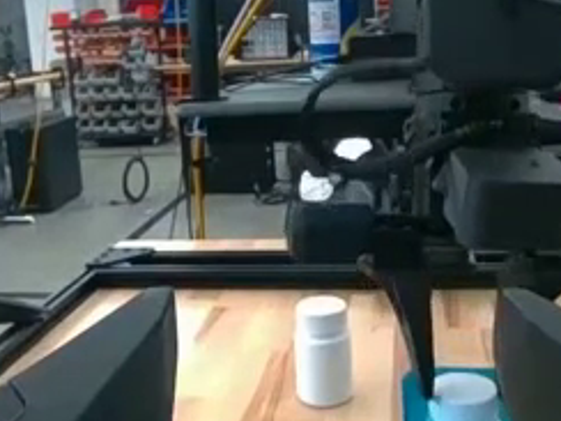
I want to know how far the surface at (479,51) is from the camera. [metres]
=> It's 0.292 metres away.
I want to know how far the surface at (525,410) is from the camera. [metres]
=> It's 0.096 metres away.
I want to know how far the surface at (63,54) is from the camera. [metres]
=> It's 4.677 metres away.
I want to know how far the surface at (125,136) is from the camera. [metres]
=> It's 4.847 metres away.
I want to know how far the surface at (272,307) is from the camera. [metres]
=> It's 0.669 metres away.
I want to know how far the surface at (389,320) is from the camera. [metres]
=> It's 0.627 metres away.
